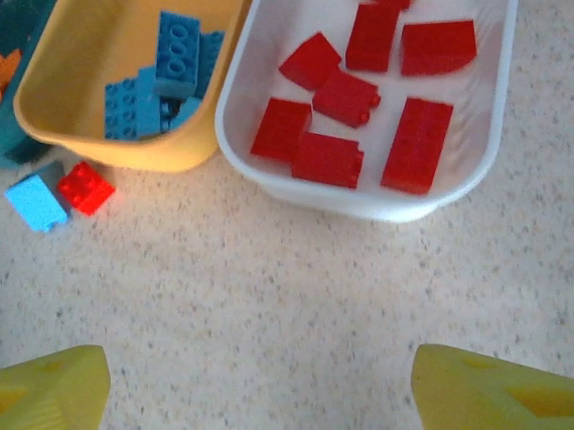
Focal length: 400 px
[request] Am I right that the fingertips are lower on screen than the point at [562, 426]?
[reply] No.
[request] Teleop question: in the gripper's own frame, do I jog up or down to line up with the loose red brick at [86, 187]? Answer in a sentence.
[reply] In the gripper frame, the vertical direction toward the loose red brick at [86, 187] is down.
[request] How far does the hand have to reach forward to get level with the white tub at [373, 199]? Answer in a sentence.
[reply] Measured along the approach axis, the fingertips are short of the white tub by 0.127 m.
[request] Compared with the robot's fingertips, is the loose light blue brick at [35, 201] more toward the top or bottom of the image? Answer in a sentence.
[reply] The loose light blue brick at [35, 201] is nearer the top of the image than the robot's fingertips.
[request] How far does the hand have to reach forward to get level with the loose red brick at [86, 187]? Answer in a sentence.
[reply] Measured along the approach axis, the fingertips are short of the loose red brick at [86, 187] by 0.221 m.
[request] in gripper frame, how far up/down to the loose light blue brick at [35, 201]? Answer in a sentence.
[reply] The up/down move of the end effector in its own frame that lines it up with the loose light blue brick at [35, 201] is 0.052 m down.
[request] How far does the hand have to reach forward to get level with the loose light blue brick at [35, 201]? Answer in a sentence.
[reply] Measured along the approach axis, the fingertips are short of the loose light blue brick at [35, 201] by 0.212 m.
